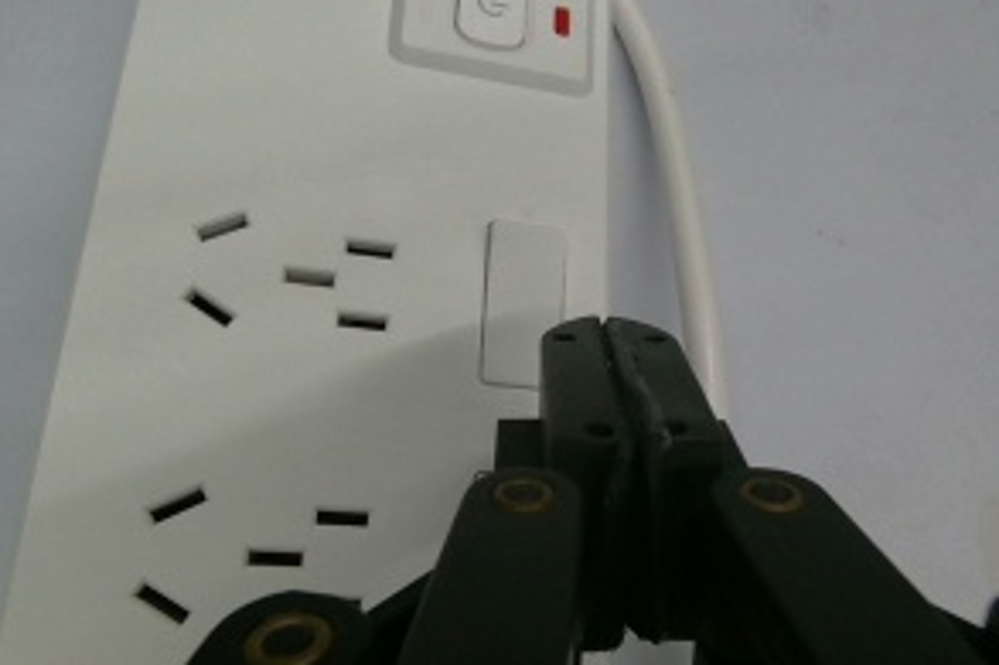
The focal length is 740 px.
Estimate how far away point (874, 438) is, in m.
0.170
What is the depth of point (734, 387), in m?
0.164
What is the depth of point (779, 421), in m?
0.165
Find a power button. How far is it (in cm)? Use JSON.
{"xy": [489, 8], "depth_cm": 14.0}
